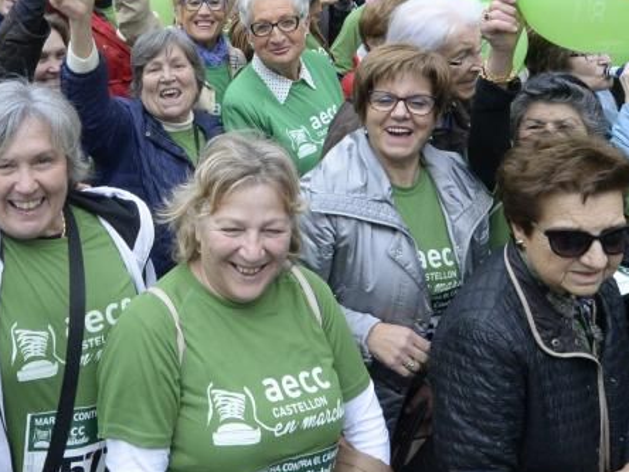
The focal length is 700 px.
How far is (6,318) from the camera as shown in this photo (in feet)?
5.61

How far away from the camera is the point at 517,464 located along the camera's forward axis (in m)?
1.91

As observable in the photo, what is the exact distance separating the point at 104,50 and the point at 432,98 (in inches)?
59.7

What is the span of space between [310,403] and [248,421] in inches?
6.6

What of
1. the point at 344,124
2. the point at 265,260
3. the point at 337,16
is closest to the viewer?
the point at 265,260

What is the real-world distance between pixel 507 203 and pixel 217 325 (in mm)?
784

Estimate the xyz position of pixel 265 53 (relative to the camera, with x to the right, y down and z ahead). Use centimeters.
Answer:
(-21, -74, 280)

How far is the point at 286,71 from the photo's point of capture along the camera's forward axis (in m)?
2.88

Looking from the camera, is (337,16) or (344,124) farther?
(337,16)

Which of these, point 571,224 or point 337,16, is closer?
point 571,224

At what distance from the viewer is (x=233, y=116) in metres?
2.85

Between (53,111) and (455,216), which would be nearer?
(53,111)

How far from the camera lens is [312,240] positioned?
2232 millimetres

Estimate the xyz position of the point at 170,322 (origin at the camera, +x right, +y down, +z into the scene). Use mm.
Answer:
(-349, 201, 1679)

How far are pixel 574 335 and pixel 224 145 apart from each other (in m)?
0.94

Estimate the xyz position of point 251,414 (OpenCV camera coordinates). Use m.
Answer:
(-0.17, 0.41, 1.73)

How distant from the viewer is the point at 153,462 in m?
1.69

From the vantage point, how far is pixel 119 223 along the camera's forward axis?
1.95 m

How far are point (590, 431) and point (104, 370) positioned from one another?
1165 mm

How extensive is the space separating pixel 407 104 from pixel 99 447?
4.45 feet

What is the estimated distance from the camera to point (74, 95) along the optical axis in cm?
224

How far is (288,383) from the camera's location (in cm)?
178

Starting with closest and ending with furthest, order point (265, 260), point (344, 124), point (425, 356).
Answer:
point (265, 260) < point (425, 356) < point (344, 124)
